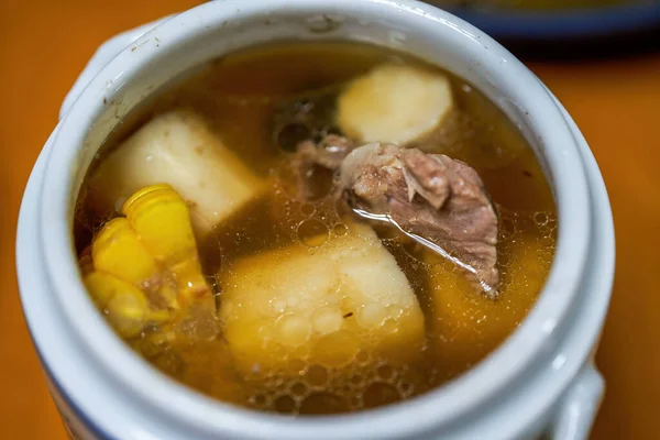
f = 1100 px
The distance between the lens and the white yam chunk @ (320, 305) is 0.21 m.
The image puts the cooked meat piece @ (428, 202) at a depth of 0.21 m.
